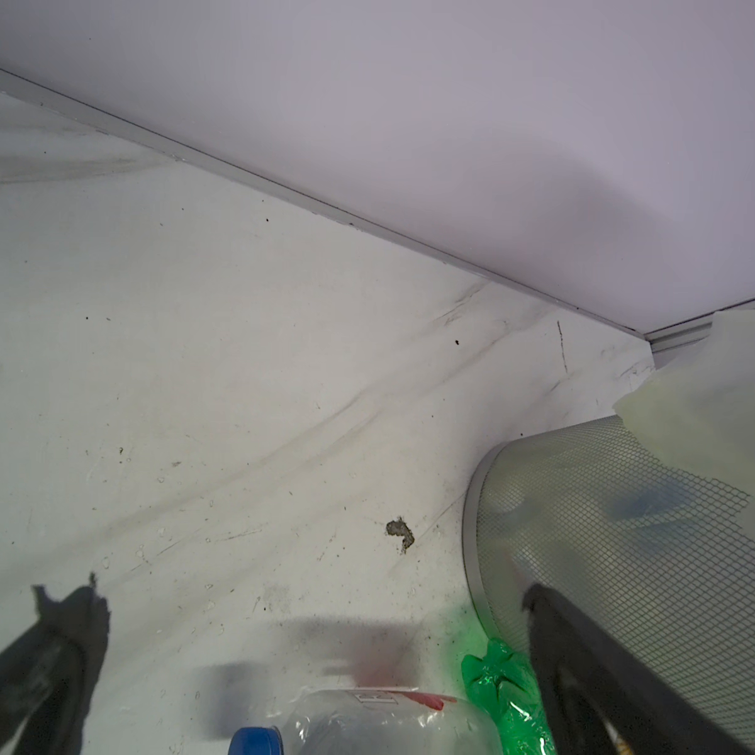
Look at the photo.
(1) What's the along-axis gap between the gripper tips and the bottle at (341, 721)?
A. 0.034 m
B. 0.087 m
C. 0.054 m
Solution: B
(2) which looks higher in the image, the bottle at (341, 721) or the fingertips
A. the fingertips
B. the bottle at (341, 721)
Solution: A
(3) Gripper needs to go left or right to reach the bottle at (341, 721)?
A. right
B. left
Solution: A
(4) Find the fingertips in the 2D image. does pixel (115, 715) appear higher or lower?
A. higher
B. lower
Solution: B
